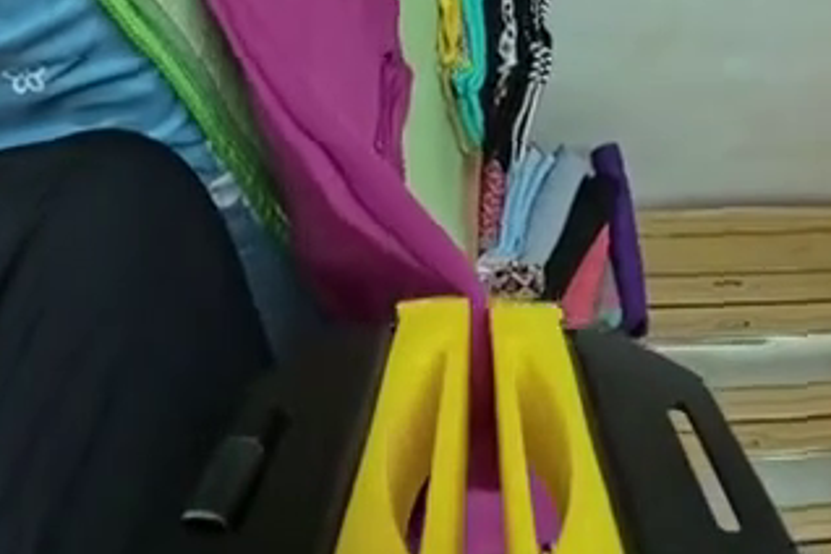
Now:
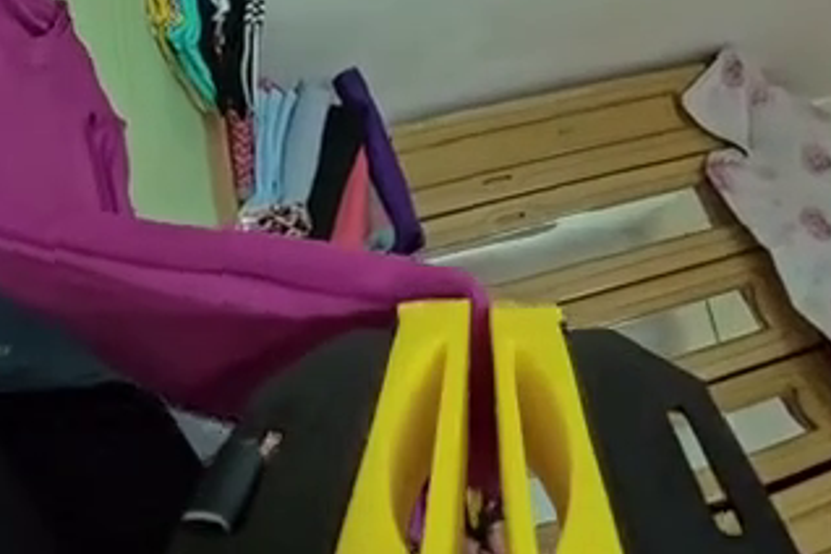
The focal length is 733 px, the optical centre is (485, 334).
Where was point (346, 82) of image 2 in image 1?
[603, 156]
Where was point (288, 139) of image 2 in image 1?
[538, 200]
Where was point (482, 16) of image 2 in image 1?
[747, 118]
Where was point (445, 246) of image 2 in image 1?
[666, 339]
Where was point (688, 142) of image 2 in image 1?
out of view
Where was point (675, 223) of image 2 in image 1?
out of view
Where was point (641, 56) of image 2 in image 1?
out of view
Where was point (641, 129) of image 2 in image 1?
out of view
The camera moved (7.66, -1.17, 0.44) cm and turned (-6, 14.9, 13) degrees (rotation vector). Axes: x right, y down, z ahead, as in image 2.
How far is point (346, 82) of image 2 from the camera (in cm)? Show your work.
Same point in image 1: (603, 156)
Lens distortion: too large to triangulate
Estimated depth: about 243.2 cm
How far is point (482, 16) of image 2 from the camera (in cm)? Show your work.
Same point in image 1: (747, 118)
Lens distortion: too large to triangulate
Estimated depth: about 254.5 cm
